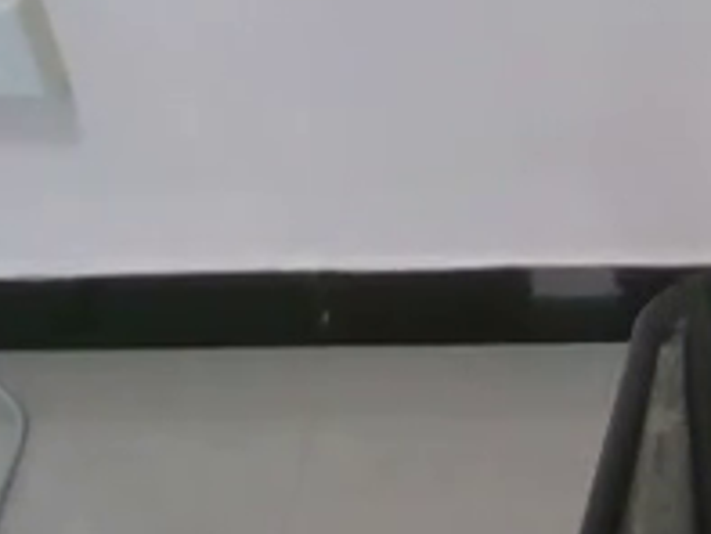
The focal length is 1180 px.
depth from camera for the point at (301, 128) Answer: 92.2 cm
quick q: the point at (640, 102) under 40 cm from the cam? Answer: no
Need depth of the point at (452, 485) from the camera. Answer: 88.1 cm
